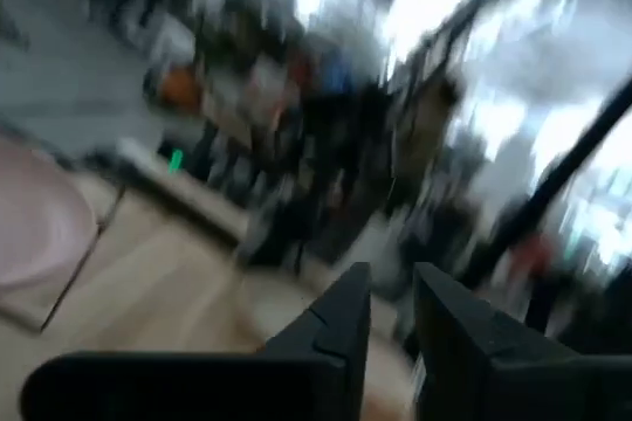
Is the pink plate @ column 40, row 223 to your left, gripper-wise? Yes.
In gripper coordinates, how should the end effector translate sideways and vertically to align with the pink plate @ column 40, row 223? Left 10.0 inches, down 1.9 inches.
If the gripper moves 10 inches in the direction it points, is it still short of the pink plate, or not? No.
